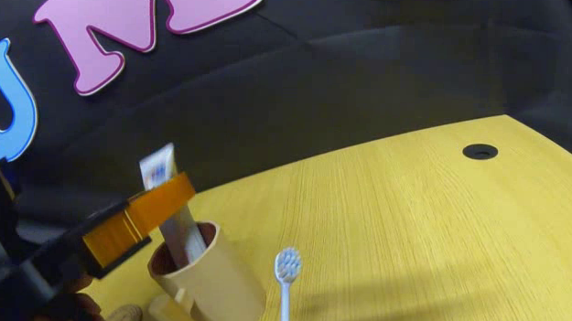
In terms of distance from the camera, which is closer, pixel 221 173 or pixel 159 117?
pixel 159 117

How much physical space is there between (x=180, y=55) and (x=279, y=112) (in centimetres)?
19.7

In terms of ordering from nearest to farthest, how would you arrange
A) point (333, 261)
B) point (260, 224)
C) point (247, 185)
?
point (333, 261) → point (260, 224) → point (247, 185)

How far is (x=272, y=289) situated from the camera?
0.884 ft

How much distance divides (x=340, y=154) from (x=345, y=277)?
11.92 inches

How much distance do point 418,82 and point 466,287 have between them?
378 mm

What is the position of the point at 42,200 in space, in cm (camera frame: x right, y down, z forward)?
(-64.3, 6.3, 57.6)

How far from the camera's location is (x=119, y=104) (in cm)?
46.4

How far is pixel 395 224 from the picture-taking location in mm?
291

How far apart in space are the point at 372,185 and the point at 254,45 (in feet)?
0.963

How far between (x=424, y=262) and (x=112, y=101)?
0.546 meters

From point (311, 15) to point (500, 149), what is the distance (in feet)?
1.140

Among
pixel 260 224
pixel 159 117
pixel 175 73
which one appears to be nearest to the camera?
pixel 260 224

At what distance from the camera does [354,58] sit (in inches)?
16.98

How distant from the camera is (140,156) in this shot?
538mm

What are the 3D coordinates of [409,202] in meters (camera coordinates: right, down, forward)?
(0.144, 0.049, 0.317)

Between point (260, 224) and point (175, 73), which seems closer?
point (260, 224)

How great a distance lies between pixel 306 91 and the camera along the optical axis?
46.7 centimetres

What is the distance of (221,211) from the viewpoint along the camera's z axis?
1.599 ft

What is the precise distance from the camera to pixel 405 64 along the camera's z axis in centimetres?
42.7

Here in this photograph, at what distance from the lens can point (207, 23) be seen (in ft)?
1.301

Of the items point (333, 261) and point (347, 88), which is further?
point (347, 88)

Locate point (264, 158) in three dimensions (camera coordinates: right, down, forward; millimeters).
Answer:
(-41, -5, 552)
